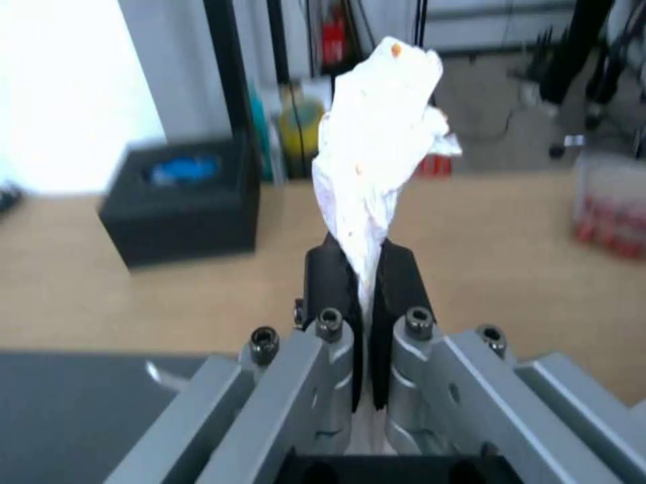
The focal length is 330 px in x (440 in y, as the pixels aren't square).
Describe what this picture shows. A robotic gripper holds a crumpled, stained white tissue above a wooden table, with a black box on the left and a blurry room behind.
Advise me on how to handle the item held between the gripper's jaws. Keep a gentle but steady grip on it, since it looks thin and could tear if pulled hard.
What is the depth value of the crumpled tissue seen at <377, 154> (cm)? 11.4 cm.
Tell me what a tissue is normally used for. Wiping noses or small spills
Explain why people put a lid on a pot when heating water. A lid traps heat and steam, so the water boils sooner and less energy is wasted.
